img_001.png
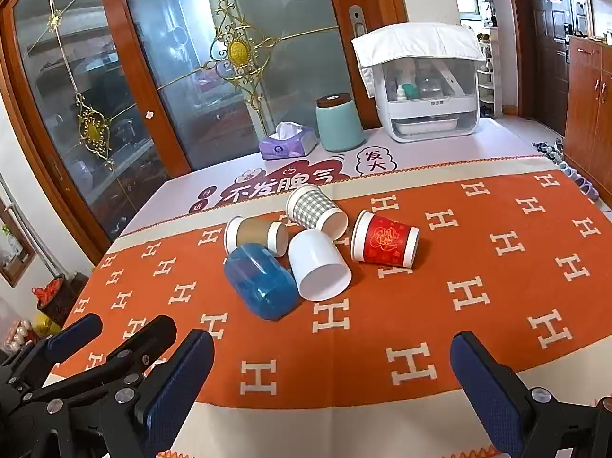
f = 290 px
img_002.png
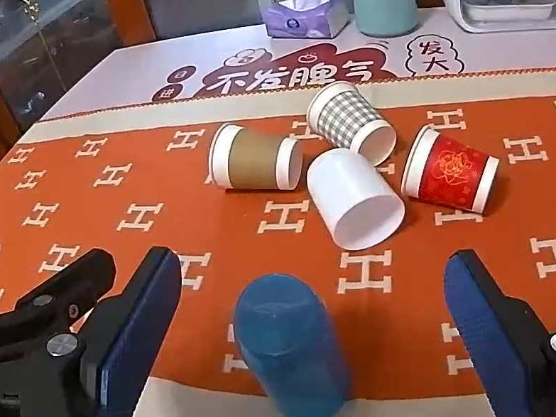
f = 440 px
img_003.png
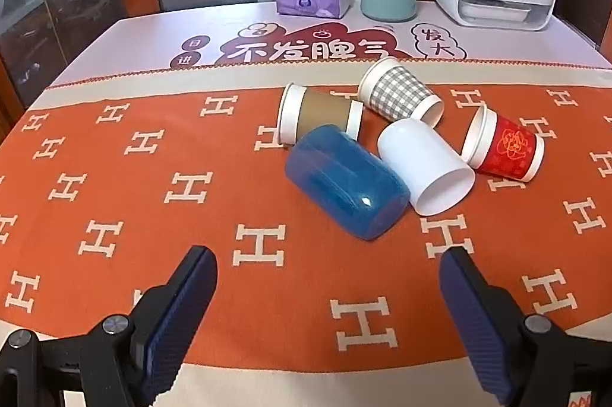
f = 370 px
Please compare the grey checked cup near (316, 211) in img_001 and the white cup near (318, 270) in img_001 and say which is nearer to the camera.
white cup
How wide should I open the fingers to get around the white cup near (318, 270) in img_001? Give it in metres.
0.064
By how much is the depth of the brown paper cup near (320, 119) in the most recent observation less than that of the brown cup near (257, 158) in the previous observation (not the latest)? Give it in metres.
0.072
